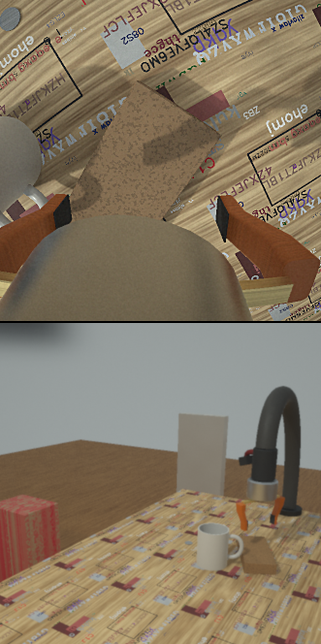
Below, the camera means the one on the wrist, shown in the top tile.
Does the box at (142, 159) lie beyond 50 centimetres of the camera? no
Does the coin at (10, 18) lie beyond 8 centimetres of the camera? yes
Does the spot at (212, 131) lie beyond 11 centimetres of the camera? yes
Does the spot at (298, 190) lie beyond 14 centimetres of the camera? yes
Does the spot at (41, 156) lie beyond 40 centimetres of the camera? no
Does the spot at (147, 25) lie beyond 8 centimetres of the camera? yes
